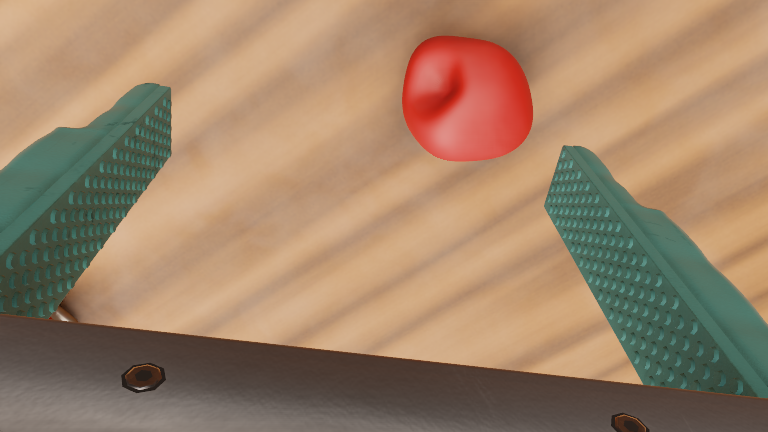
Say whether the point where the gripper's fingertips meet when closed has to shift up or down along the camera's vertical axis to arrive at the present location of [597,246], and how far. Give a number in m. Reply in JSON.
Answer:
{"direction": "down", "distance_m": 0.031}

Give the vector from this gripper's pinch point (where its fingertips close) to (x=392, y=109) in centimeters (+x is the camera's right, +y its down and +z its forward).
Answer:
(0.9, -2.7, 7.7)

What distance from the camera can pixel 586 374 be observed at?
36.3 cm

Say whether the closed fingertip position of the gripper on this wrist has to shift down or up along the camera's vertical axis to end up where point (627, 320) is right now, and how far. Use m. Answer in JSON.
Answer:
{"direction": "down", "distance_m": 0.048}

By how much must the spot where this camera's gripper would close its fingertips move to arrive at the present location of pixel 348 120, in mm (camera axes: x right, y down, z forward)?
(-11, -22, 79)

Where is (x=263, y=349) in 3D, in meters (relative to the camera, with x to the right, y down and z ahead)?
(-0.015, 0.017, 0.078)

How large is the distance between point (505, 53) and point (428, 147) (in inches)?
1.90

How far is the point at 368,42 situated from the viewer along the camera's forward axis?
0.270m

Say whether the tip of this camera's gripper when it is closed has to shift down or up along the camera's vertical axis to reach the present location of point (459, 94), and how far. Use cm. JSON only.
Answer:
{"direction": "up", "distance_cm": 2.4}

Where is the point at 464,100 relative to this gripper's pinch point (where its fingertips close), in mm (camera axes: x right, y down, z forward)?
(36, -22, 29)

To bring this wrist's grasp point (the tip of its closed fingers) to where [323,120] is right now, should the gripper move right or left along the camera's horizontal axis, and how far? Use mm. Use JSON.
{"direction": "left", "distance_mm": 23}

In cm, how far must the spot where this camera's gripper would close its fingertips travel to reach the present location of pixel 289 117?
9.0

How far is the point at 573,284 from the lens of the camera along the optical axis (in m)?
0.332

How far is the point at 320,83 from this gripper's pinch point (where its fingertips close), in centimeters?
8.3

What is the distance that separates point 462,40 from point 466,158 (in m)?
0.047

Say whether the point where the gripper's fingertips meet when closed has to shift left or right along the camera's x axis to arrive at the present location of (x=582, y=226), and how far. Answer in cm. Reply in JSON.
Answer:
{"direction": "right", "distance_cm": 6.4}

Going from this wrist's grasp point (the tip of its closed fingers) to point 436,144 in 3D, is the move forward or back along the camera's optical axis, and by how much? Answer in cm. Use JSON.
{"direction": "forward", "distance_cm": 3.5}

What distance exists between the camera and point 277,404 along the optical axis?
0.229 feet

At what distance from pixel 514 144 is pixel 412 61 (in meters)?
0.054

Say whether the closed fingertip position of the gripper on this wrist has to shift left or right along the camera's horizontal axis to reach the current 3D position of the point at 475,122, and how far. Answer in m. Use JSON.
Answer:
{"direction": "right", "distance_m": 0.041}
